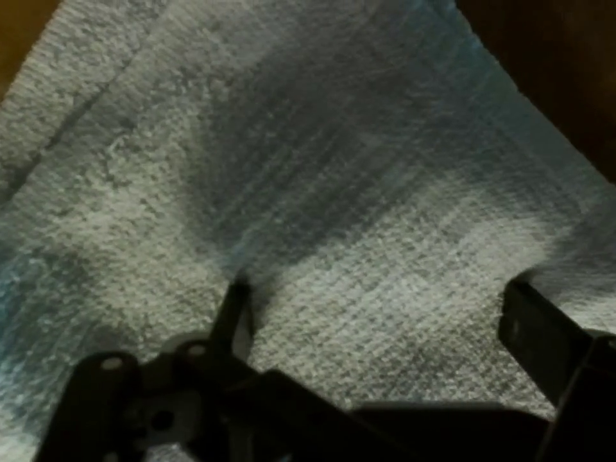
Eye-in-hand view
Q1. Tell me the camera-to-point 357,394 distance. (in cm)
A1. Close to 16.1 cm.

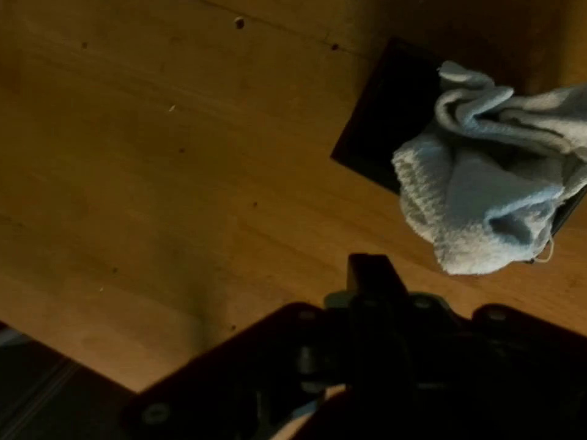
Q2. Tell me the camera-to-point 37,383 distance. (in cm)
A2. Close to 103.8 cm.

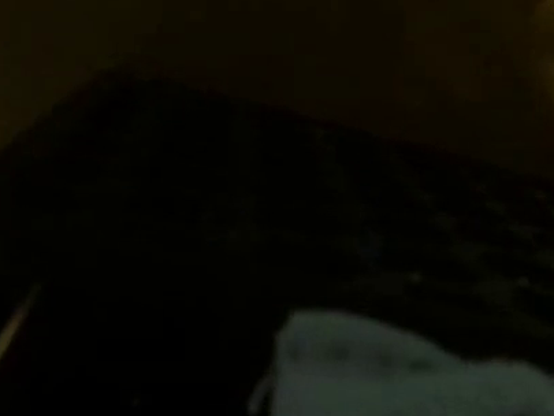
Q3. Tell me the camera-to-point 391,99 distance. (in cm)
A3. Close to 22.8 cm.

